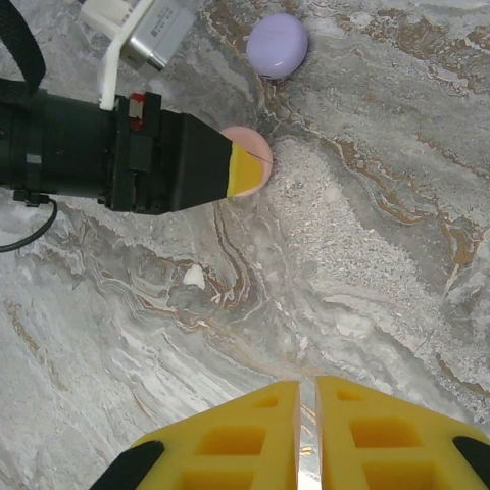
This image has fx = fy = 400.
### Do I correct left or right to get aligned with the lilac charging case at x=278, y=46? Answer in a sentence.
The lilac charging case at x=278, y=46 lies to the gripper's left.

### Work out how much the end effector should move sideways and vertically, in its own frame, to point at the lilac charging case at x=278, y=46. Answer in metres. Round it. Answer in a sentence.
The alignment correction needed for the lilac charging case at x=278, y=46 in the end effector's frame is 0.02 m left and 0.08 m up.

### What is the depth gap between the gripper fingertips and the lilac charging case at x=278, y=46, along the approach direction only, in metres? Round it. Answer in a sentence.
To be level with the lilac charging case at x=278, y=46, the gripper must still advance 0.27 m.

